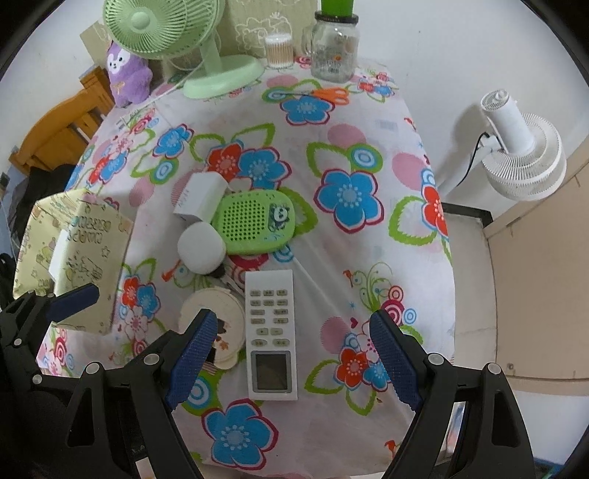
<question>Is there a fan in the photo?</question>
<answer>Yes, there is a fan in view.</answer>
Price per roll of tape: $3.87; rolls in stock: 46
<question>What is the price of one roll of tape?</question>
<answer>$3.87</answer>
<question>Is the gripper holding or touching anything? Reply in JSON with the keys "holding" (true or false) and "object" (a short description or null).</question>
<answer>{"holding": false, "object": null}</answer>
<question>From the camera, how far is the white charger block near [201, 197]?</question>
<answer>The depth of the white charger block near [201, 197] is 22.0 cm.</answer>
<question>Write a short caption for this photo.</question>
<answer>Several small household objects lie on a table with a colourful floral cover, with black gripper parts in the foreground.</answer>
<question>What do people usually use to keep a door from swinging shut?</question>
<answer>A doorstop</answer>
